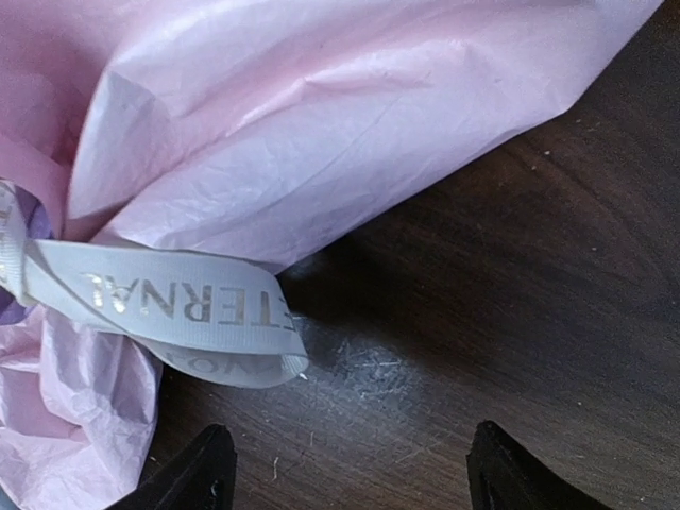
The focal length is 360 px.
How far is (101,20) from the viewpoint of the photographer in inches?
2.77

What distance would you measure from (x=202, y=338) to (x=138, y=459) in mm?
80

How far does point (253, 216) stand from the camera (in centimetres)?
7.9

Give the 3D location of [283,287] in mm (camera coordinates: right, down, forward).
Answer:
(-22, 12, 125)

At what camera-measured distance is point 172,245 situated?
0.080 meters

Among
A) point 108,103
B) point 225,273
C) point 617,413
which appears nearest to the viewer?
point 108,103

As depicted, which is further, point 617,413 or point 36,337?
point 617,413

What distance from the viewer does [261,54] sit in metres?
0.062

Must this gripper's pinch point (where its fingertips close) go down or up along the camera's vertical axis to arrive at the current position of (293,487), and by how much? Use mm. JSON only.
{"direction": "down", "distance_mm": 56}

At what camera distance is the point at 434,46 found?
69mm

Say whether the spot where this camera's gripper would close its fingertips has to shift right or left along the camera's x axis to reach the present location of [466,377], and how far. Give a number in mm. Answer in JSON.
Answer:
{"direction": "right", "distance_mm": 42}

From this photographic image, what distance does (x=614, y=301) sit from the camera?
4.08 inches

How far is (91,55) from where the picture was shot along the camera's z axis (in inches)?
3.12

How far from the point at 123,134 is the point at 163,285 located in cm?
3.8

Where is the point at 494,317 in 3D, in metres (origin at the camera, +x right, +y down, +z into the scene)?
(0.050, 0.022, 0.113)

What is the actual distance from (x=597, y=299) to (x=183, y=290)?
13.1cm

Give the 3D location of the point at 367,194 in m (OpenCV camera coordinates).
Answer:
(0.005, -0.013, 0.082)

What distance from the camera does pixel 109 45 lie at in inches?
3.02

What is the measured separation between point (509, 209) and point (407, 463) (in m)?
0.107

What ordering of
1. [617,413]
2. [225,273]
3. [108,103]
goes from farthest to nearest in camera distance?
[617,413] → [225,273] → [108,103]

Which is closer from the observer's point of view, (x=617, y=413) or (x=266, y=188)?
(x=266, y=188)

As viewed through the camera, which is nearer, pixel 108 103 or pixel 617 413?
pixel 108 103

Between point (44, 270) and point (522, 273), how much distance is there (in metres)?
0.142

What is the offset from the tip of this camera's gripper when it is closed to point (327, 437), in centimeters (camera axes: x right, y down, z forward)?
(-0.9, 2.1, 4.2)

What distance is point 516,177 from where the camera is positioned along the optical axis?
10.4 cm

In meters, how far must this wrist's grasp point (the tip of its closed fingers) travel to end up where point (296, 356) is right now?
0.030

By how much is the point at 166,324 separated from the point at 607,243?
0.137m
